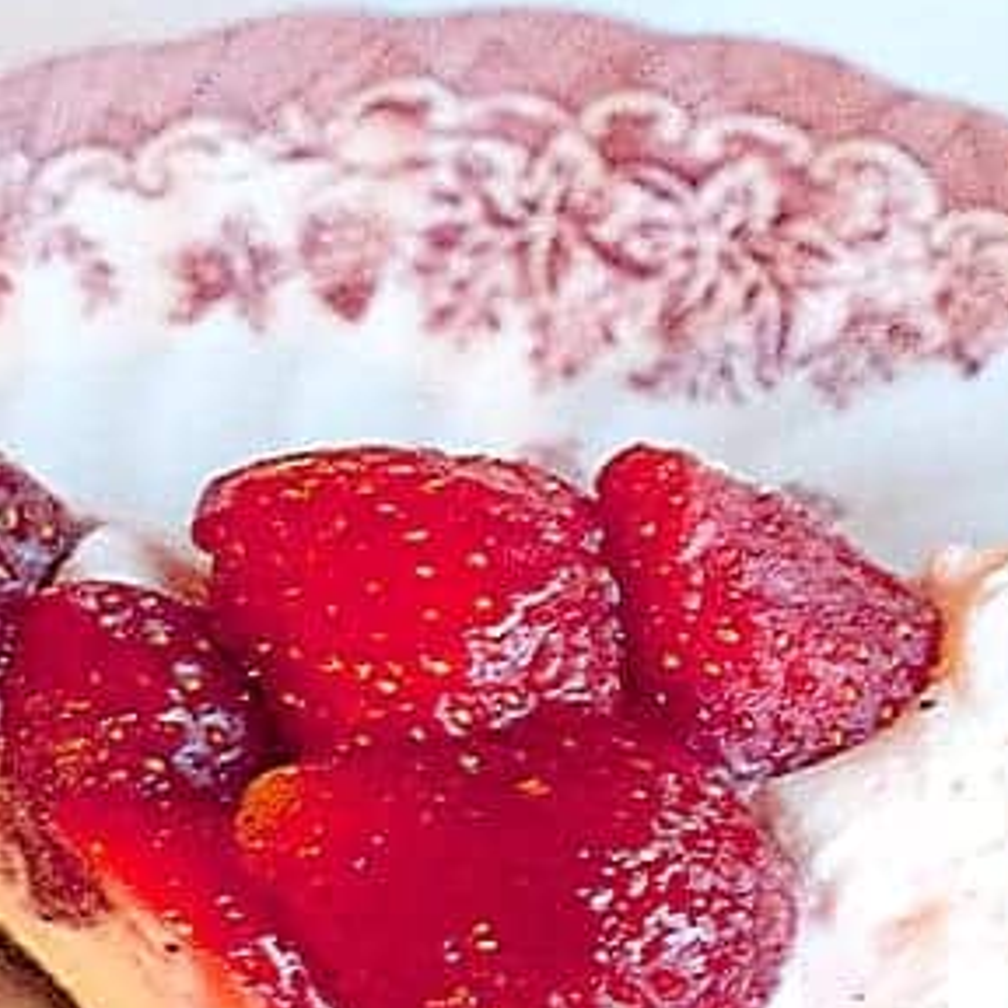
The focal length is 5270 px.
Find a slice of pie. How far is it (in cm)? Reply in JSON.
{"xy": [600, 901], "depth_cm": 40.7}
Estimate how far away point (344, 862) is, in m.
0.416
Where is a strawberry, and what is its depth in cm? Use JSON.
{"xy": [530, 918], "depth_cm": 40.7}
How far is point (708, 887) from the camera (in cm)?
41.1
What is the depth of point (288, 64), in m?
0.501
